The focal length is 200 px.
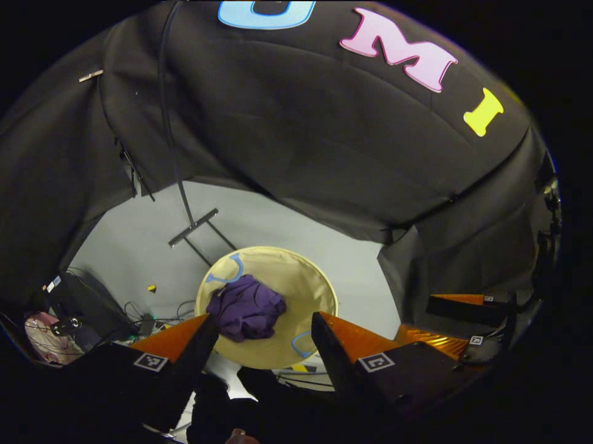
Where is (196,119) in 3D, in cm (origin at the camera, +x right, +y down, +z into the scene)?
(-38.8, -48.6, 62.8)

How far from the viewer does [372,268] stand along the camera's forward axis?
1.01m

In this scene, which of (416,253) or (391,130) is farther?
(416,253)

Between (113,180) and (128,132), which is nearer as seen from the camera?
(128,132)

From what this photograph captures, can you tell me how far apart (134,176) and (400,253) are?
168.8 centimetres

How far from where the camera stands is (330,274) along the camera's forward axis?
3.048 ft

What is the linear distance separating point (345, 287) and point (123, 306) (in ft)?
3.41

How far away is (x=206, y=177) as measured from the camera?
973 mm

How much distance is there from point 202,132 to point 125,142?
1.418 ft

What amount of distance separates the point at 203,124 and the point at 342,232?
0.91 m

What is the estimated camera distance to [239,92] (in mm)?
517

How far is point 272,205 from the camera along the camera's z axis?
1.05 metres

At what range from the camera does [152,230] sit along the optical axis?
2.613ft

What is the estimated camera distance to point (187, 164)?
2.884 feet

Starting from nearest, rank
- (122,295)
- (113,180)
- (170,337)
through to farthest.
(170,337), (122,295), (113,180)

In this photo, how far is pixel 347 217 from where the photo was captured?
1.02 m

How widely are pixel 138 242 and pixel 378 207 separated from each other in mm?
1200

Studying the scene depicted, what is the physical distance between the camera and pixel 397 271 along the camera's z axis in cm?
100.7

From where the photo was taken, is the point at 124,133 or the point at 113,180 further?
the point at 113,180

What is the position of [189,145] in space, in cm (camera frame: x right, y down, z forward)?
(-48.3, -41.5, 76.3)

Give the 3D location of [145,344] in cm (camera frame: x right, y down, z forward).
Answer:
(-8.6, 8.5, 6.9)

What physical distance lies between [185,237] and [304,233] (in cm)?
58.9

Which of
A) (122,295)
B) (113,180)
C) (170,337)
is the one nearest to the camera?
(170,337)
